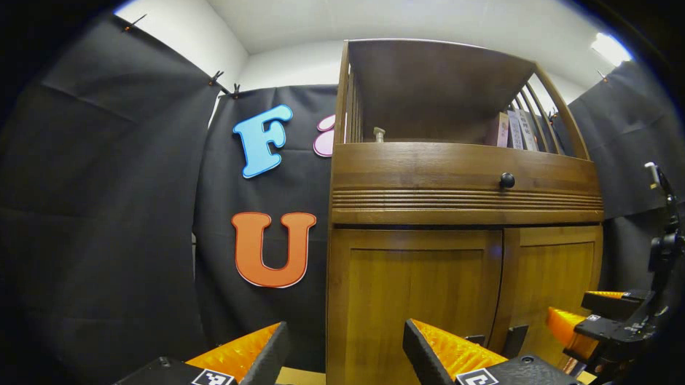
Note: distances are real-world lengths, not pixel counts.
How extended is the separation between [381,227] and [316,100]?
2.527ft

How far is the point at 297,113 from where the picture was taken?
86.8cm

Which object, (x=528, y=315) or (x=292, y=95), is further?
(x=292, y=95)

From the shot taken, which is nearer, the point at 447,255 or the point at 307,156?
the point at 447,255

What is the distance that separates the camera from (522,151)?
309 millimetres

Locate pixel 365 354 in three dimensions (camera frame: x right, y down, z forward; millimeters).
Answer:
(32, 274, 270)

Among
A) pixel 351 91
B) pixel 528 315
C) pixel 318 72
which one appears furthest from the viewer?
pixel 318 72

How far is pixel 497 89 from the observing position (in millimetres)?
563

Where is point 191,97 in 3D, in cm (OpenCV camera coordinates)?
(-53.2, -40.5, 63.5)

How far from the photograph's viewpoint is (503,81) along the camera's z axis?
0.526 metres

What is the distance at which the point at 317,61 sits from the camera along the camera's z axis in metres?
1.230

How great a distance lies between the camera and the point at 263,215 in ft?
2.415

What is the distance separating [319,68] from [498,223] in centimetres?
132.2

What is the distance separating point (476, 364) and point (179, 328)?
2.672 ft

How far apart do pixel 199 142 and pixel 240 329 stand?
2.491 feet

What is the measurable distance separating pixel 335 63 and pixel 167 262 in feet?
4.491

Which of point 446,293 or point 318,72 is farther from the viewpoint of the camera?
point 318,72

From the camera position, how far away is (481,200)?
0.298 meters

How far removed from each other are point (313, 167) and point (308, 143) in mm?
109

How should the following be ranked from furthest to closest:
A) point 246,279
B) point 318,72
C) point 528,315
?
point 318,72 > point 246,279 > point 528,315

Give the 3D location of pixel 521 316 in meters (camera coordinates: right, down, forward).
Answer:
(0.295, 0.219, 0.245)

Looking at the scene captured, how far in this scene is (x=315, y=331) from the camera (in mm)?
637

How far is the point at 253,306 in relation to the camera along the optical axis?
656mm
